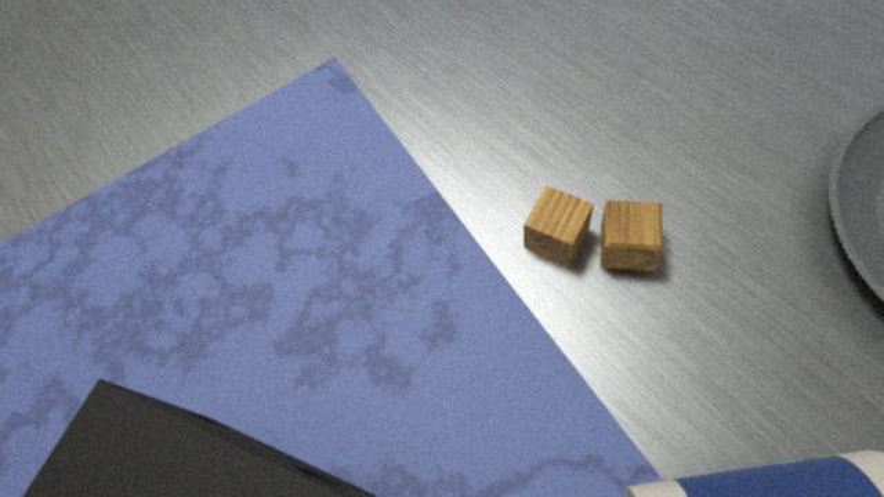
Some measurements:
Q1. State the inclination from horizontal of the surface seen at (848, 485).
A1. 34 deg

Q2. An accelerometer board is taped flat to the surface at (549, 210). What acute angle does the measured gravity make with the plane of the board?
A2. 90 deg

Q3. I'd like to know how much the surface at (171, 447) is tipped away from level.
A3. 0 deg

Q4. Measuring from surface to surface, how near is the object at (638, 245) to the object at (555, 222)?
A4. 0.5 centimeters

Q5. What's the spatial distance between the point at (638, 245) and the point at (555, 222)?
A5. 3.5 centimeters

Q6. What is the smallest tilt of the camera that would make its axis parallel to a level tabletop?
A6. 62 deg

